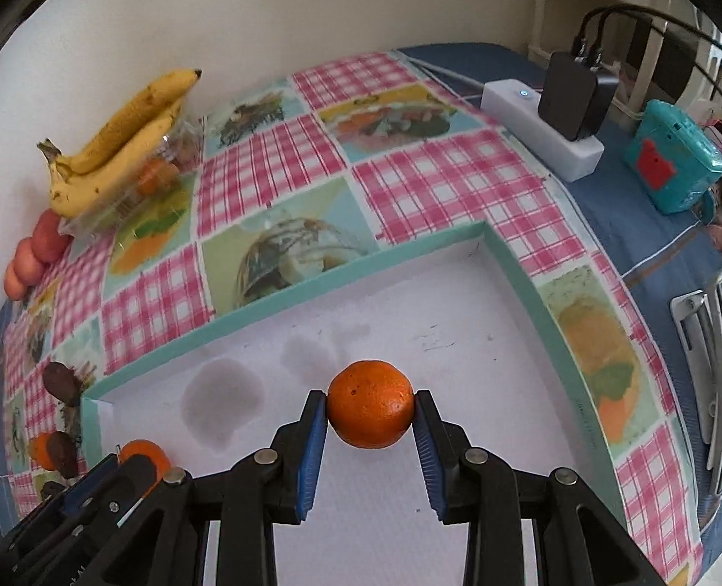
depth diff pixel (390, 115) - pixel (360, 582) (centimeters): 13.5
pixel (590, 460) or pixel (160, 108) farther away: pixel (160, 108)
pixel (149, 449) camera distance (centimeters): 12.5
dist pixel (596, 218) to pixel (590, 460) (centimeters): 16.1
